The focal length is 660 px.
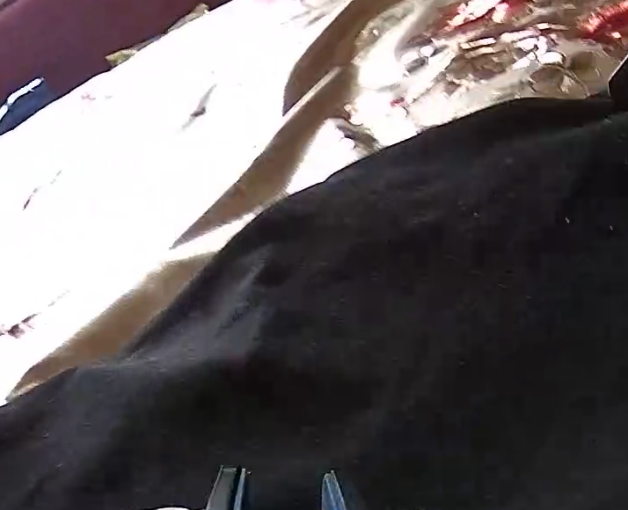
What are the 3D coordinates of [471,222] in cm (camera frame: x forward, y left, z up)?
(24.0, -5.9, 1.3)

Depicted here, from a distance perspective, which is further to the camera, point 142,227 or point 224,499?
point 142,227

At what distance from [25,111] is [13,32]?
42.5 cm

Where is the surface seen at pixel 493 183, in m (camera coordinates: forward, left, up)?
(0.251, -0.071, 0.029)

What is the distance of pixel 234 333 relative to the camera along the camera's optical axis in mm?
229

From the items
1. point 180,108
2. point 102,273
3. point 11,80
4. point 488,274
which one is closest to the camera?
point 488,274

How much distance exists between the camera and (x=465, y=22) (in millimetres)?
495

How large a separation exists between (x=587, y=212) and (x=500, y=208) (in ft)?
0.11

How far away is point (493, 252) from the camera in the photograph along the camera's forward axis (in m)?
0.23

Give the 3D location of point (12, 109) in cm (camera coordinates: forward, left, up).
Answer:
(159.5, 79.8, 40.9)

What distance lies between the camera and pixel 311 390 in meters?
0.20

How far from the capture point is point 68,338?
1.066 ft

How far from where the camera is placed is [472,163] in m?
0.27

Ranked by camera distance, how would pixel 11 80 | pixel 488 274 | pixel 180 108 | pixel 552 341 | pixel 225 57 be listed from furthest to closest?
pixel 11 80, pixel 225 57, pixel 180 108, pixel 488 274, pixel 552 341

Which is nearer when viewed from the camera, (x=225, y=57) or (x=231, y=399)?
(x=231, y=399)

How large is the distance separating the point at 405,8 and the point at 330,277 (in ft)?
1.41

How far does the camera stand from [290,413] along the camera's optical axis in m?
0.20

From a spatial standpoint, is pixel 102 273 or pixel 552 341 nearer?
pixel 552 341

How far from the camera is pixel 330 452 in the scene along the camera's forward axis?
0.605ft

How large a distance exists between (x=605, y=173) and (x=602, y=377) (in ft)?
0.33

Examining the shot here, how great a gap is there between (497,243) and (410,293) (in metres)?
0.04

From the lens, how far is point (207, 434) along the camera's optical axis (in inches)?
7.93

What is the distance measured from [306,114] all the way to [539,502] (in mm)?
358
